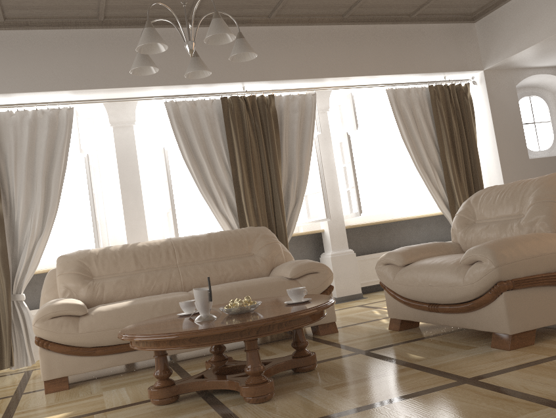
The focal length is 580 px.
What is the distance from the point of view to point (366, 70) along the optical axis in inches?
238

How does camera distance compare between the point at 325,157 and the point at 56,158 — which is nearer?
the point at 56,158

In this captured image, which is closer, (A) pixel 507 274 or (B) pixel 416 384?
(B) pixel 416 384

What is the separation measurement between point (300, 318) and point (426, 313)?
4.10ft

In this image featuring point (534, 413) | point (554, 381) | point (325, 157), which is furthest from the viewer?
point (325, 157)

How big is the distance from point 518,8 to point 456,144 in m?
1.52

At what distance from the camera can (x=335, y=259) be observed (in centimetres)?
625

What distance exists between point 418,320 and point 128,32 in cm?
358

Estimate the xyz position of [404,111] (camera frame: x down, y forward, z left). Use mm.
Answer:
(-1067, 6381, -1388)

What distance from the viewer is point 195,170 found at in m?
5.52

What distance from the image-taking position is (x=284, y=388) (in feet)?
9.61

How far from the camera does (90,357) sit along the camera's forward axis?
380 cm

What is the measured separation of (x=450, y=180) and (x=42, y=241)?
4.19 meters

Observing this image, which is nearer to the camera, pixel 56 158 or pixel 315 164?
pixel 56 158

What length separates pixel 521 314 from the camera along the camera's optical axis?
9.99ft

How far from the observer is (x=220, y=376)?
3045mm

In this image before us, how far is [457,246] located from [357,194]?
2.21 meters

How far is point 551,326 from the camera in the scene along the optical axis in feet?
11.3

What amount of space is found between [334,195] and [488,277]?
339cm

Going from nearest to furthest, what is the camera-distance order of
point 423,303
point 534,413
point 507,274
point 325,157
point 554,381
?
1. point 534,413
2. point 554,381
3. point 507,274
4. point 423,303
5. point 325,157

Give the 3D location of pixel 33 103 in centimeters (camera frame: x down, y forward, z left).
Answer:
(-92, 505, 213)

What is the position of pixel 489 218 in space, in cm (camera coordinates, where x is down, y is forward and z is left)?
(7, 391, -142)

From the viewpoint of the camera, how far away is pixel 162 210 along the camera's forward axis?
617 cm
